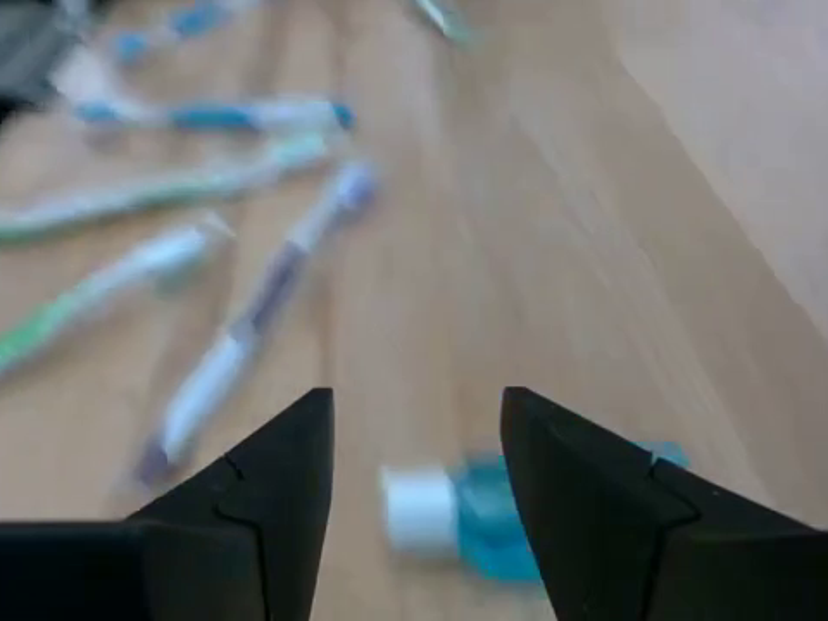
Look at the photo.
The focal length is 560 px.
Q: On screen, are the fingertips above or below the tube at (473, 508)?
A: The fingertips appear above the tube at (473, 508) in the picture.
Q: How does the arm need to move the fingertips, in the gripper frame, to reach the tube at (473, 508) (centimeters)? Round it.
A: 2 cm right, 5 cm down and 3 cm forward to reach the tube at (473, 508).
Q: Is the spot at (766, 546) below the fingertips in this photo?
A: Yes.
